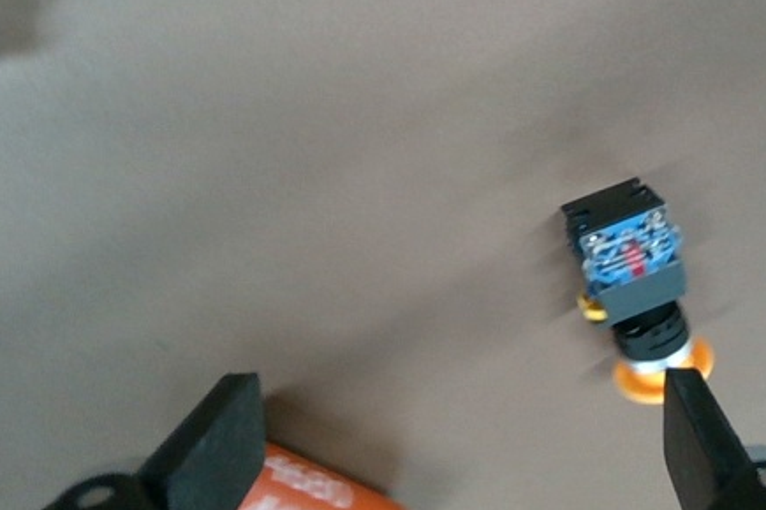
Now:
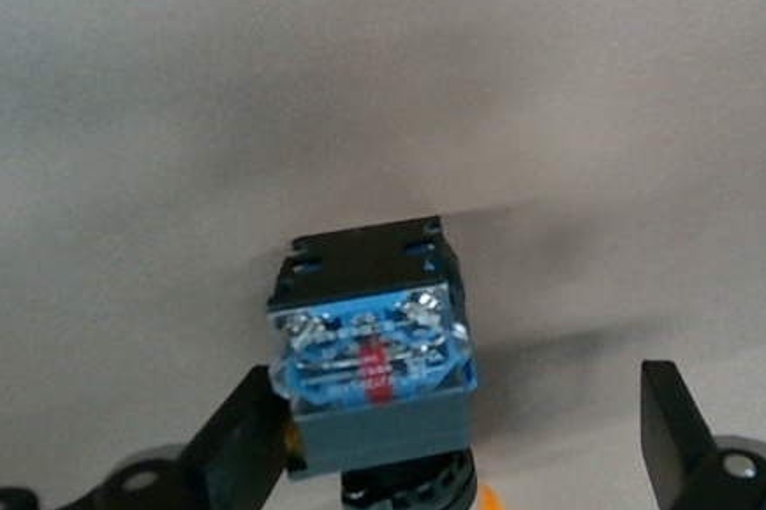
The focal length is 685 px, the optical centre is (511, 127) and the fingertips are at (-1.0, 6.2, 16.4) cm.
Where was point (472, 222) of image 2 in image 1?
[657, 175]
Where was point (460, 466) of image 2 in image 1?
[680, 311]
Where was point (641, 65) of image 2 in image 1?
[734, 66]
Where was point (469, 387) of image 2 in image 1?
[683, 259]
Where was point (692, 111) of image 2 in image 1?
out of view
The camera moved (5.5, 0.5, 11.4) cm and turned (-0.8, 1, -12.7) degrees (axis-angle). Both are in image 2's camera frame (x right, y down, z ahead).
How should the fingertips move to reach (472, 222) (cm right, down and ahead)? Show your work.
Match in image 1: (657, 175)
Lens distortion: small
Corrected for the turn = (657, 175) rotated by (0.8, -1, 12.7) degrees = (631, 195)
Shift in x = 631 - 472 = 159 px
Pixels from centre = 631 - 511 = 120 px
Depth = (focal length * move right - pixels from centre * move ahead) / shift = (685 * 5.5 - 120 * 11.4) / 159 = (3767.5 - 1368) / 159 = 2399.5 / 159 = 15.1 cm
Right of the camera = (x - centre x) * depth / focal length = (472 - 511) * 15.1 / 685 = -0.9 cm
Down from the camera = (y - centre y) * depth / focal length = (222 - 127) * 15.1 / 685 = 2.1 cm
Offset = (right, down, depth) - fingertips = (-0.9, 2.1, 15.1) - (-1.0, 6.2, 16.4) = (0.1, -4.1, -1.3) cm
Between the fingers? no
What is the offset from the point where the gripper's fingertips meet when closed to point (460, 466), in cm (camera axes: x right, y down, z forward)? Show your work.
Match in image 1: (680, 311)
Lens distortion: small
Corrected for the turn = (680, 311) rotated by (0.8, -1, 12.7) degrees = (624, 331)
Shift in x = 624 - 460 = 164 px
Pixels from centre = 624 - 511 = 113 px
Depth = (focal length * move right - pixels from centre * move ahead) / shift = (685 * 5.5 - 113 * 11.4) / 164 = (3767.5 - 1288.2) / 164 = 2479.3 / 164 = 15.1 cm
Right of the camera = (x - centre x) * depth / focal length = (460 - 511) * 15.1 / 685 = -1.1 cm
Down from the camera = (y - centre y) * depth / focal length = (466 - 127) * 15.1 / 685 = 7.5 cm
Offset = (right, down, depth) - fingertips = (-1.1, 7.5, 15.1) - (-1.0, 6.2, 16.4) = (-0.1, 1.3, -1.3) cm
Between the fingers? maybe
